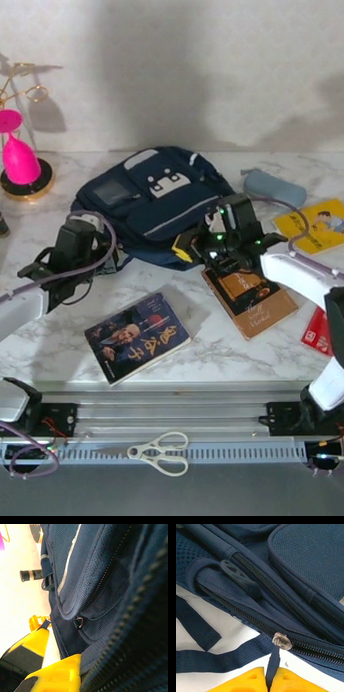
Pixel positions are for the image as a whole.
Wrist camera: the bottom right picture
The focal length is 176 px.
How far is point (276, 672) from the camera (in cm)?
8.4
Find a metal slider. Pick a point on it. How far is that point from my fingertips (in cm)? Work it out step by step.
Where the fingertips would meet: at (269, 678), depth: about 9.5 cm
Metal slider: at (281, 640), depth: about 11.0 cm
Ahead = object depth - fingertip depth = 11.0 - 9.5 = 1.5 cm
Right of the fingertips: about 0.8 cm
Down from the fingertips: about -1.9 cm
Distance = sqrt(ahead^2 + right^2 + down^2) = sqrt(1.5^2 + 0.8^2 + (-1.9)^2) = 2.5 cm
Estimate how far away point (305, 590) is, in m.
0.15
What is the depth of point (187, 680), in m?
0.19
